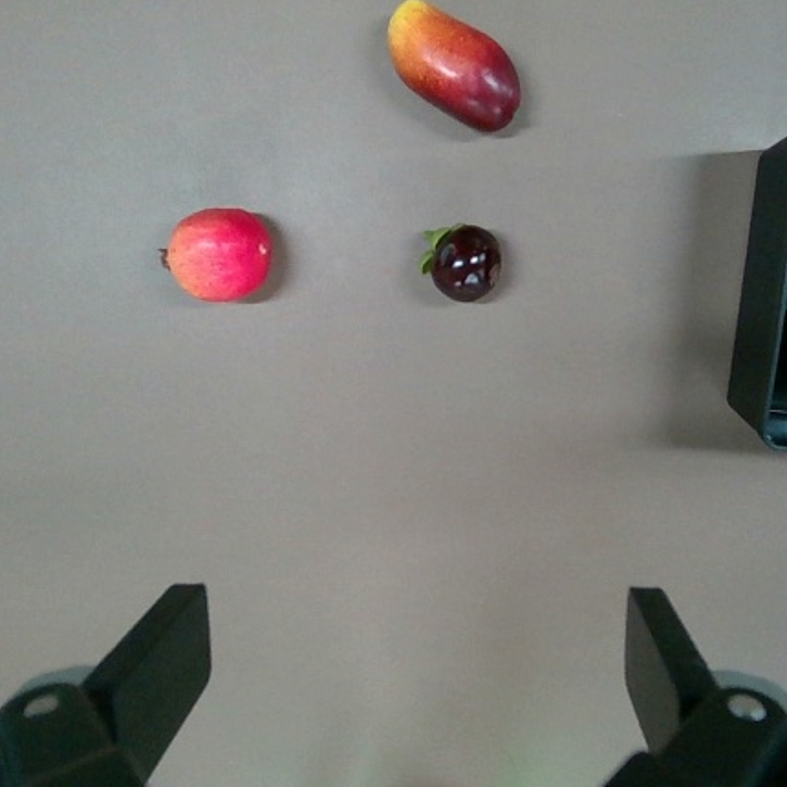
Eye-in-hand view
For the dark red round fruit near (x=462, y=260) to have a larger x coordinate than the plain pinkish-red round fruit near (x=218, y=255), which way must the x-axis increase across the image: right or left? Right
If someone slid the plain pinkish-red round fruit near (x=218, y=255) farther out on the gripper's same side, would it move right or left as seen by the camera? Left
